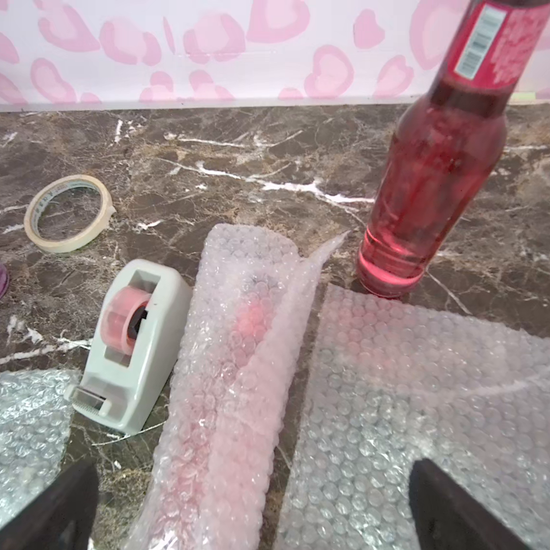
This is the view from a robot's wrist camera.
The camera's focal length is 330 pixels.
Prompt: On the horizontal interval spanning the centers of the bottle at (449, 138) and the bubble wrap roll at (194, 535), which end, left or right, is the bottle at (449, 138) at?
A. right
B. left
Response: A

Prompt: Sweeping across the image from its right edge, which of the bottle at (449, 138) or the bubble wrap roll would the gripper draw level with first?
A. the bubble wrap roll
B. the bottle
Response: B

